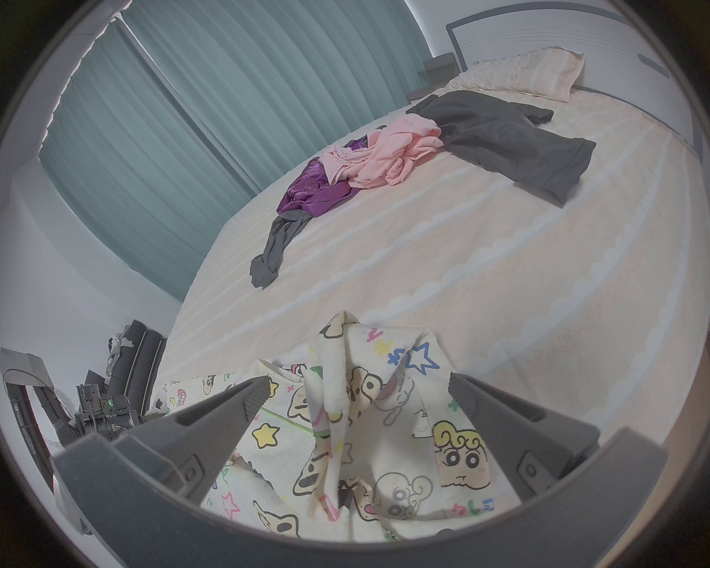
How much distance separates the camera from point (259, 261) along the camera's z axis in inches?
12.99

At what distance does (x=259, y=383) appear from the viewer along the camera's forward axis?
0.08 meters

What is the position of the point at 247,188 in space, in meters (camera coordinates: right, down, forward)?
(-0.833, -0.747, 1.283)

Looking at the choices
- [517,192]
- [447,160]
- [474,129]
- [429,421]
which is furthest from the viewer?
[447,160]

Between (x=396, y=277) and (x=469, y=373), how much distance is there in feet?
0.36

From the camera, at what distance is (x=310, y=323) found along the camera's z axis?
21.2 cm

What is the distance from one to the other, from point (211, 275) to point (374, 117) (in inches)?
59.14

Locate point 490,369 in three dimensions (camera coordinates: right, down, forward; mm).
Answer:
(92, 57, 106)

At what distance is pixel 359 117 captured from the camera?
1138 mm

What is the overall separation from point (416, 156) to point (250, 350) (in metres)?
0.42

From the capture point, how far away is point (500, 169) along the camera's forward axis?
0.20m

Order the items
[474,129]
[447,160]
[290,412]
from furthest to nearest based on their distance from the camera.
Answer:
[447,160], [474,129], [290,412]

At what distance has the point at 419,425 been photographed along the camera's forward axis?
0.352ft

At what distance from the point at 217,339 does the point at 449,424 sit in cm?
37.4

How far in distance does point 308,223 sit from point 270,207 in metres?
0.40

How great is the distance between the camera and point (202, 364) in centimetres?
28.1

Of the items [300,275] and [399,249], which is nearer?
[399,249]

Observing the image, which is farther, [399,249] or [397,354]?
[399,249]

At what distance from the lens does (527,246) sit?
13.6 cm

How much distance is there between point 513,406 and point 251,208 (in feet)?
3.74

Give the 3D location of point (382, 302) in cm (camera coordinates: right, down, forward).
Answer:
(2.7, 1.7, 18.2)

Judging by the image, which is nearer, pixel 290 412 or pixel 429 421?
pixel 429 421

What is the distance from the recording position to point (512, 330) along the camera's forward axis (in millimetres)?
111
